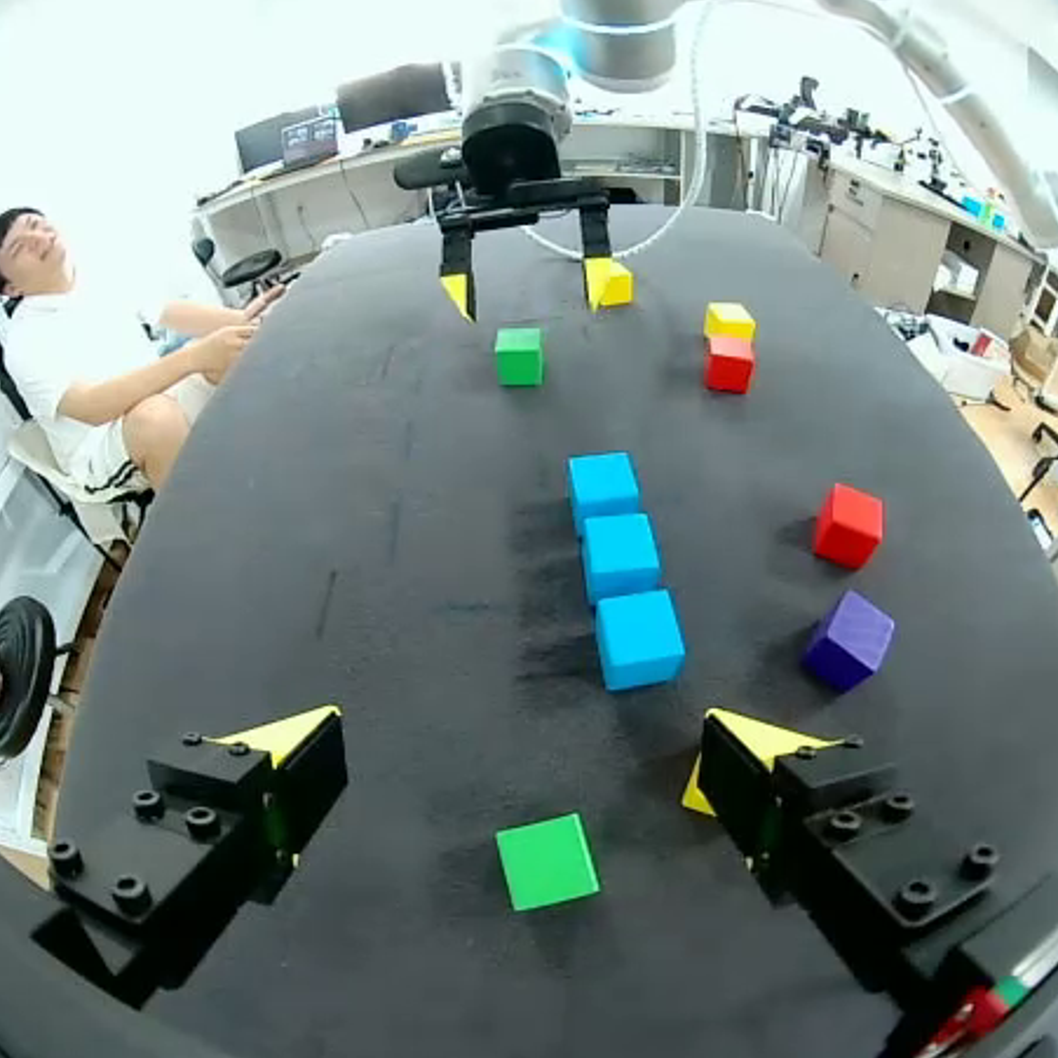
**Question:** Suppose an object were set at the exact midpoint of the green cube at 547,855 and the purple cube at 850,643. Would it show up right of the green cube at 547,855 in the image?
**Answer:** yes

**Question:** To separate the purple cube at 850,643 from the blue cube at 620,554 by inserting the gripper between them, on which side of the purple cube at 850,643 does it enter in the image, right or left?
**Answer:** left

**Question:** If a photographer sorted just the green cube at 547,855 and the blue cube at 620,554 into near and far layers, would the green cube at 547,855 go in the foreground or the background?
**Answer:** the foreground

